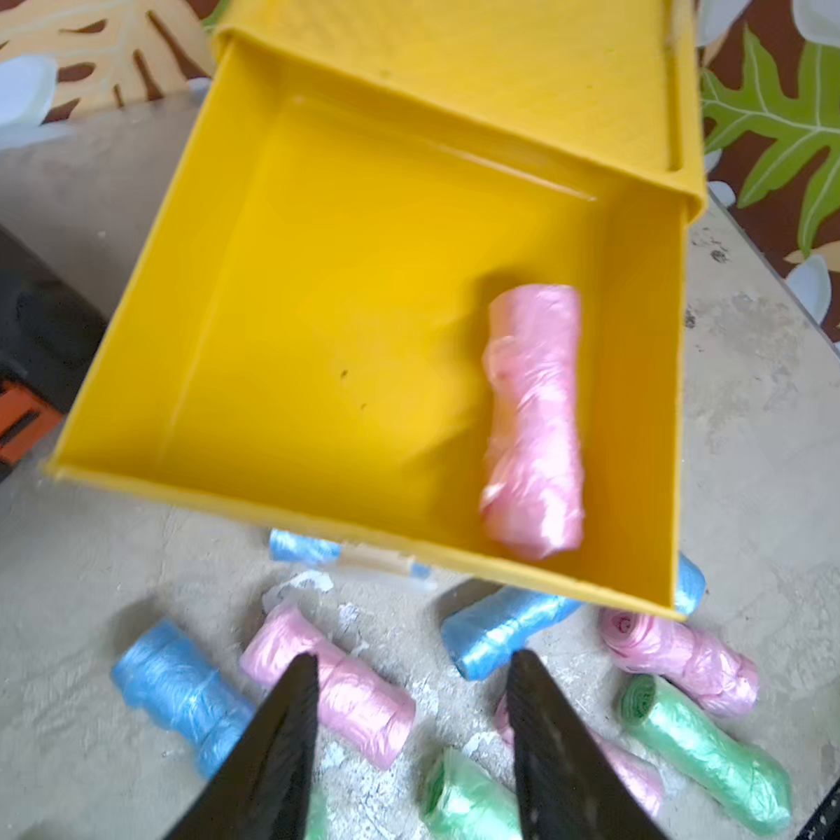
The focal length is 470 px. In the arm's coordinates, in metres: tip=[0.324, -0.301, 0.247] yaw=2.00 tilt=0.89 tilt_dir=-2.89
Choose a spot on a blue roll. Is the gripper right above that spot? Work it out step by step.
Blue roll: pixel (491, 628)
Going straight down, the gripper lands at: (344, 642)
Offset right in the image ≈ 0.088 m
Offset up in the image ≈ 0.008 m
Image right, in the arm's axes = (cos(yaw), sin(yaw)) = (cos(2.00), sin(2.00)) = (-0.416, 0.909)
Image up, in the arm's axes = (-sin(yaw), cos(yaw)) = (-0.909, -0.416)
Move = offset right × image right + offset up × image up = 0.088 × (-0.416, 0.909) + 0.008 × (-0.909, -0.416) = (-0.044, 0.077) m
Goal = tip + move = (0.324, -0.301) + (-0.044, 0.077) = (0.280, -0.224) m
Length of the move = √((-0.044)² + 0.077²) = 0.089 m
Lined up (within 0.02 m)? 0.089 ≥ 0.02, so no
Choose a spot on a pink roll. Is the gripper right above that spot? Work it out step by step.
Pink roll: pixel (365, 710)
Going straight down, the gripper lands at: (344, 642)
Offset right in the image ≈ 0.012 m
Offset up in the image ≈ -0.032 m
Image right, in the arm's axes = (cos(yaw), sin(yaw)) = (cos(2.00), sin(2.00)) = (-0.416, 0.909)
Image up, in the arm's axes = (-sin(yaw), cos(yaw)) = (-0.909, -0.416)
Move = offset right × image right + offset up × image up = 0.012 × (-0.416, 0.909) + (-0.032) × (-0.909, -0.416) = (0.024, 0.024) m
Goal = tip + move = (0.324, -0.301) + (0.024, 0.024) = (0.348, -0.277) m
Length of the move = √(0.024² + 0.024²) = 0.034 m
Lined up (within 0.02 m)? 0.034 ≥ 0.02, so no
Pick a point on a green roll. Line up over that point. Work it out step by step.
Green roll: pixel (734, 771)
Going straight down, the gripper lands at: (344, 642)
Offset right in the image ≈ 0.249 m
Offset up in the image ≈ -0.073 m
Image right, in the arm's axes = (cos(yaw), sin(yaw)) = (cos(2.00), sin(2.00)) = (-0.416, 0.909)
Image up, in the arm's axes = (-sin(yaw), cos(yaw)) = (-0.909, -0.416)
Move = offset right × image right + offset up × image up = 0.249 × (-0.416, 0.909) + (-0.073) × (-0.909, -0.416) = (-0.037, 0.257) m
Goal = tip + move = (0.324, -0.301) + (-0.037, 0.257) = (0.287, -0.044) m
Length of the move = √((-0.037)² + 0.257²) = 0.260 m
Already lined up (within 0.02 m)? 0.260 ≥ 0.02, so no
